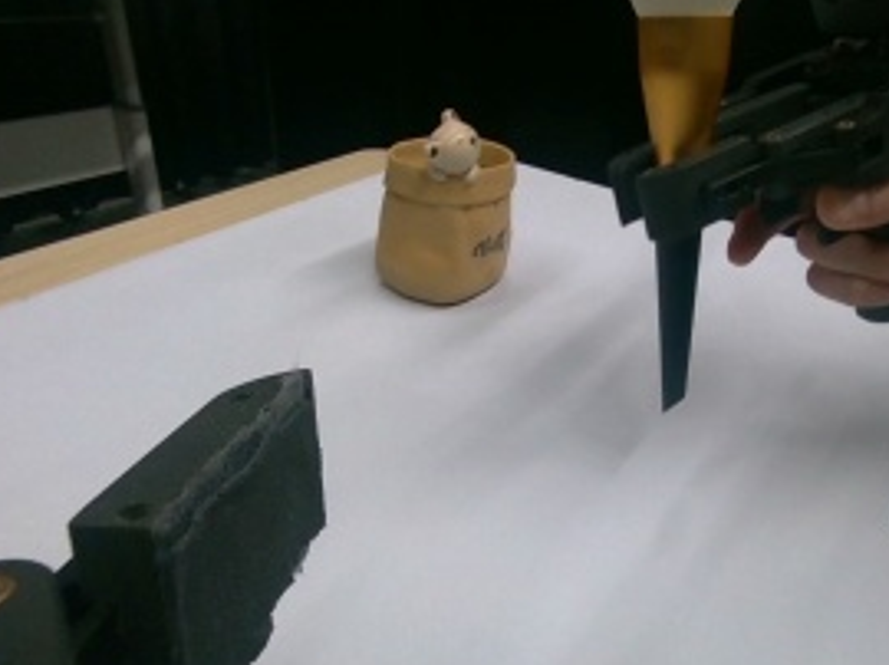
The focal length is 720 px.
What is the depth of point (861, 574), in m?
0.278
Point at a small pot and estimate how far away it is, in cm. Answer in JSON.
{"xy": [446, 222], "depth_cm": 39.0}
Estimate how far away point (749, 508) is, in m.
0.301
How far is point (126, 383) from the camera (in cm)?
32.4
